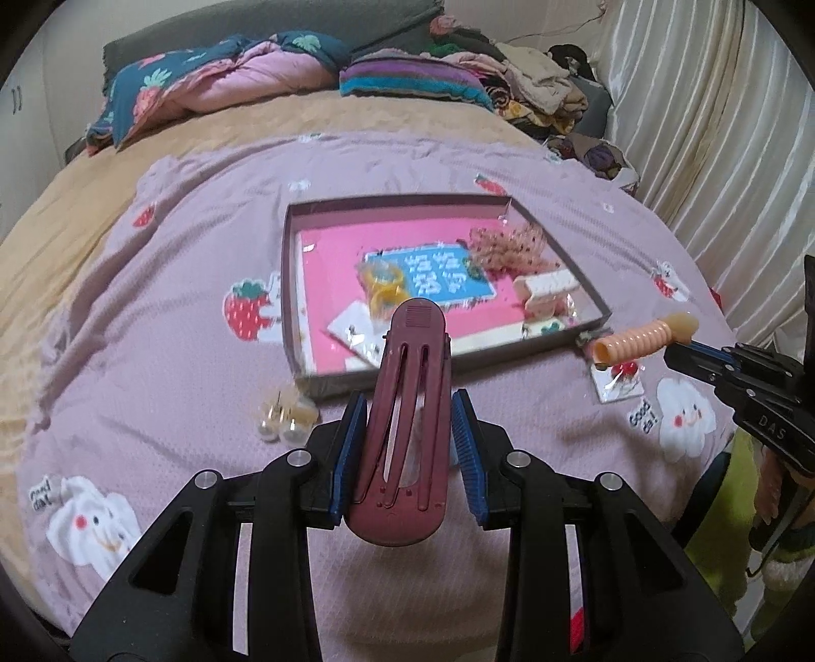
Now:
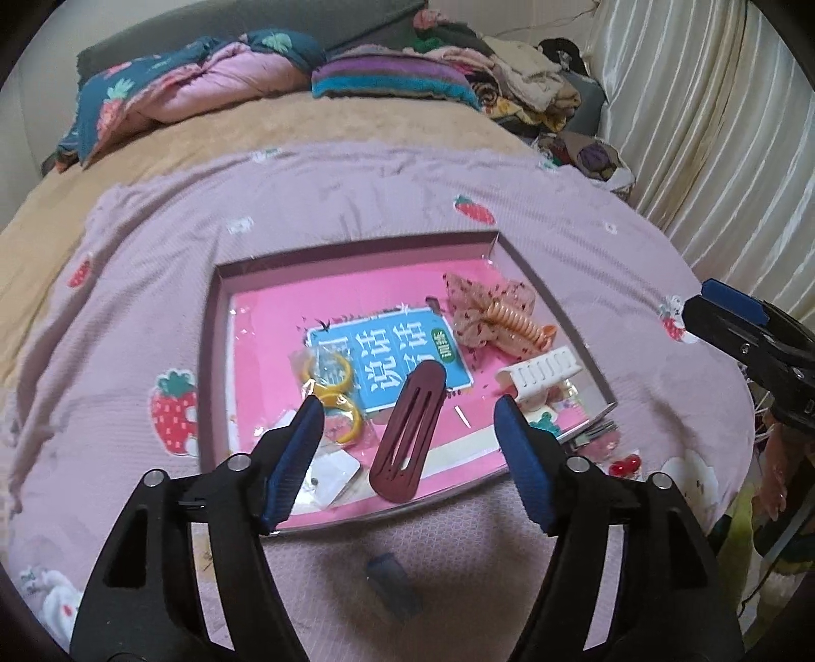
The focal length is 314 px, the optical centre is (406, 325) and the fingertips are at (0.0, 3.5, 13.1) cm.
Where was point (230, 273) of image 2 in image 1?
[299, 212]
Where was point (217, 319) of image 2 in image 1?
[290, 243]
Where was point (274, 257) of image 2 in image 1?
[338, 201]
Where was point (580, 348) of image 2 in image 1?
[579, 276]
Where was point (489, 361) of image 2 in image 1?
[508, 280]
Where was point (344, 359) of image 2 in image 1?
[397, 270]
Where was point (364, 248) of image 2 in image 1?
[407, 201]
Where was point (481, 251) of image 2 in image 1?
[498, 212]
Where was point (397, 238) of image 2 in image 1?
[433, 195]
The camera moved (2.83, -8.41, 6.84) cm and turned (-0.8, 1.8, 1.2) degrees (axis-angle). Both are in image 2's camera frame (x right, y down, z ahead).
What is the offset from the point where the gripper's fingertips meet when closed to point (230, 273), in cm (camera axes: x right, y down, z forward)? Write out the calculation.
In image 1: (299, 212)
Lens distortion: too large to triangulate
Depth by eye: about 25.5 cm
Right of the camera: about -16.3 cm
Down from the camera: about -4.8 cm
From the fingertips = (right, down, depth) - fingertips = (-16.3, -4.8, 25.5) - (0.0, 3.5, 13.1) = (-16.3, -8.3, 12.4) cm
Is that point where the fingertips would close? no
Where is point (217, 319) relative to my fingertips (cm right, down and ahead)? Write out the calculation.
In image 1: (290, 243)
Lens distortion: too large to triangulate
Depth by eye: about 23.4 cm
Right of the camera: about -16.2 cm
Down from the camera: about -0.5 cm
From the fingertips = (right, down, depth) - fingertips = (-16.2, -0.5, 23.4) - (0.0, 3.5, 13.1) = (-16.2, -4.0, 10.3) cm
Is that point where the fingertips would close? no
